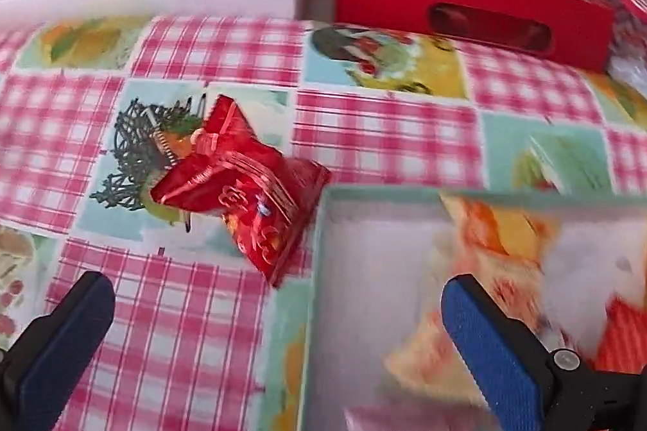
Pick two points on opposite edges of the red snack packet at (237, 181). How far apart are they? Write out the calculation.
True span ≈ 7.0 cm
Opposite edges: (193, 150), (303, 229)
Apparent span = √((303 − 193)² + (229 − 150)²) = 135 px
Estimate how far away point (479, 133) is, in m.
0.239
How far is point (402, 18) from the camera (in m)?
0.356
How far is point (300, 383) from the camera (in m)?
0.168
